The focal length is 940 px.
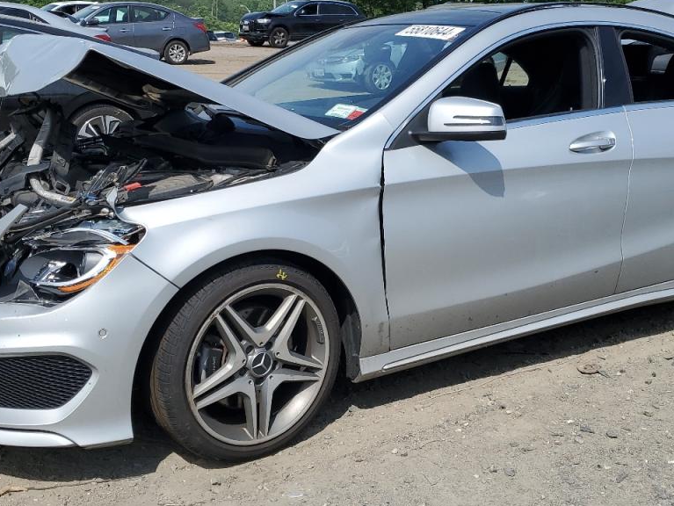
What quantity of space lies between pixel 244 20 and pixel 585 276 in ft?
102

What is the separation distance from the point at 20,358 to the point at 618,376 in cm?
274

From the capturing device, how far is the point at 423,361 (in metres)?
4.00

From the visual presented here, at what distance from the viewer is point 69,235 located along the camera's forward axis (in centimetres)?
338

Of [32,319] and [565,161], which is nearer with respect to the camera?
[32,319]

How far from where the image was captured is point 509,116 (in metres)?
4.37

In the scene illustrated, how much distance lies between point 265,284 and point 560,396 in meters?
1.58

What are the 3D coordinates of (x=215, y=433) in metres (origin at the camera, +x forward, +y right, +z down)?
(3.54, -0.45, 0.67)

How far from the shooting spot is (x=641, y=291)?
4625 millimetres

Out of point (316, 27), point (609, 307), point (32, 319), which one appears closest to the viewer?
point (32, 319)

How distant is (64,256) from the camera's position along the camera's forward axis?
3.36 metres

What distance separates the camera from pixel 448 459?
3.71m

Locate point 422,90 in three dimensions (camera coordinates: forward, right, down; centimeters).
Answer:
(392, 36, -68)

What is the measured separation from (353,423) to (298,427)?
37 cm

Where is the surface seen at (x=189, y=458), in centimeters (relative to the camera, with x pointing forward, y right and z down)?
(372, -57, 80)

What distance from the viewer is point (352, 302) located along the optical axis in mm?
3767

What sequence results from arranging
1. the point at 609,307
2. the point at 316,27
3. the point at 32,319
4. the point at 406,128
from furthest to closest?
the point at 316,27 > the point at 609,307 > the point at 406,128 > the point at 32,319

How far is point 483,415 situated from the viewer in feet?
13.4

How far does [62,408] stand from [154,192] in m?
0.83

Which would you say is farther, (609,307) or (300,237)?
(609,307)

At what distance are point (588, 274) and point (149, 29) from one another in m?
21.9

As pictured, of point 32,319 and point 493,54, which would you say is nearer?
point 32,319

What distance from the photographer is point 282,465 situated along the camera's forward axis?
3.68 m
